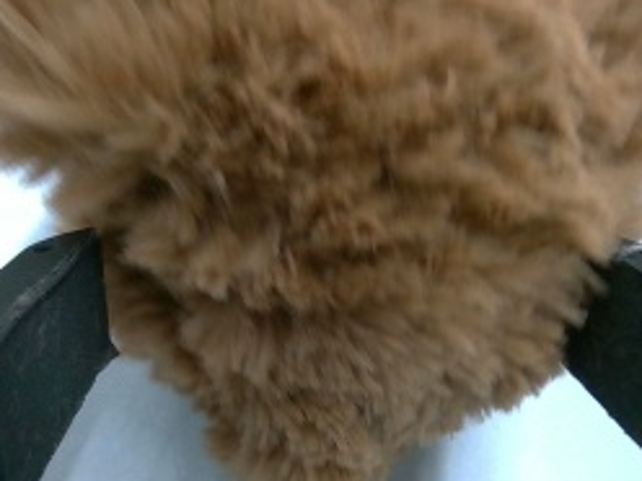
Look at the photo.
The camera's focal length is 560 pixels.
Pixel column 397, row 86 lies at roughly 6.9 cm from the camera.
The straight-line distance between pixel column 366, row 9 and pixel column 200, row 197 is 3.3 cm.
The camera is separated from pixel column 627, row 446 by 15.9 cm.
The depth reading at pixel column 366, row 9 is 6.9 cm.
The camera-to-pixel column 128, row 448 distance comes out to 14.0 cm.
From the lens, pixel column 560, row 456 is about 15.5 cm away.
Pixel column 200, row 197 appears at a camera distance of 7.7 cm.
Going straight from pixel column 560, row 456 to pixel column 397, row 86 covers 12.7 cm.
